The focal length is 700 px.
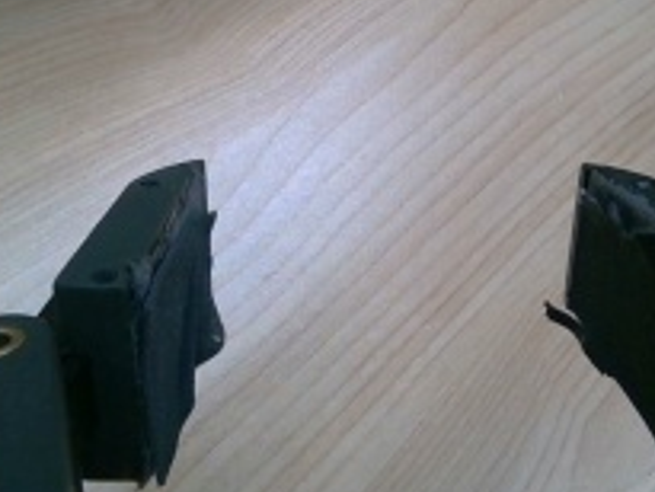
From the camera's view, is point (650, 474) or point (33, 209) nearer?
point (33, 209)

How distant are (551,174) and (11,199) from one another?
156mm

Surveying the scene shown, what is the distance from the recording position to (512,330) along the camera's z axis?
194 millimetres

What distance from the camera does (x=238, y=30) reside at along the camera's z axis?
20.5 centimetres

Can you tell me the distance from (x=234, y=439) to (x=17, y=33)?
122 mm

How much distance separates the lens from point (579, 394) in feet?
0.629

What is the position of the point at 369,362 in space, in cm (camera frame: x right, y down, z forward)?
(1.1, 2.9, 17.8)

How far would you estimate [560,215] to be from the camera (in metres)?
0.213

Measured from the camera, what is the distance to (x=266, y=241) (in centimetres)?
18.3

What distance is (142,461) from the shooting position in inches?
3.07

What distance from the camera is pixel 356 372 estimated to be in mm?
176

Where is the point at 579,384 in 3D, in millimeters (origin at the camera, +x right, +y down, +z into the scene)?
(69, 38, 193)

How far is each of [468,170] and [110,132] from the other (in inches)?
4.10

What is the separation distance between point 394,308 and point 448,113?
0.069 m

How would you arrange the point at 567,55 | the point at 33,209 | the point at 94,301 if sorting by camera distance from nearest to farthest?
the point at 94,301
the point at 33,209
the point at 567,55

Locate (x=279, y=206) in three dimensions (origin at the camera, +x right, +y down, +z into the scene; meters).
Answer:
(-0.013, -0.011, 0.187)

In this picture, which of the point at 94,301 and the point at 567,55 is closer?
the point at 94,301

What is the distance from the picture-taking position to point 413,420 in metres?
0.176

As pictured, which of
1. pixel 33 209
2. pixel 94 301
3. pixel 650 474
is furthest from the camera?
pixel 650 474

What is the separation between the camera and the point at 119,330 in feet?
0.238

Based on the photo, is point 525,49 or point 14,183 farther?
point 525,49

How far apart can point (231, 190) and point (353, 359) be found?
0.179 feet

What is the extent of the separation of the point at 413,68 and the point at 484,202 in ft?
0.162
